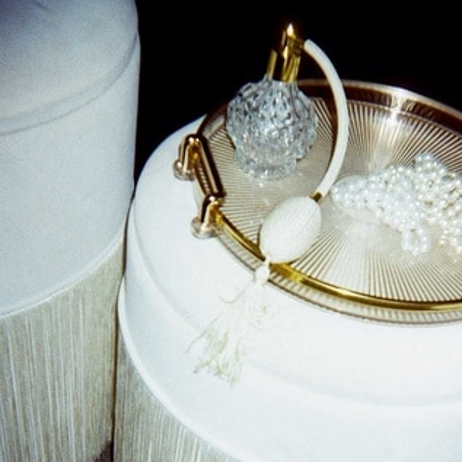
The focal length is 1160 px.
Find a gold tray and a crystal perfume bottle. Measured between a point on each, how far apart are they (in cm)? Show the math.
Gold tray: at (369, 244), depth ≈ 82.9 cm
Crystal perfume bottle: at (273, 115), depth ≈ 81.7 cm
Difference in the image plane ≈ 11.2 cm
Depth difference = 82.9 - 81.7 = 1.2 cm
Total distance = sqrt(difference in the image plane^2 + depth difference^2) = sqrt(11.2^2 + 1.2^2) = 11.3 cm
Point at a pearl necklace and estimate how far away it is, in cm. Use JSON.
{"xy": [436, 203], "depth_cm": 86.4}
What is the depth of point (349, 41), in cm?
99.3
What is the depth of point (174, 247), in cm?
80.2
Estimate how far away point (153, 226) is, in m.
0.815
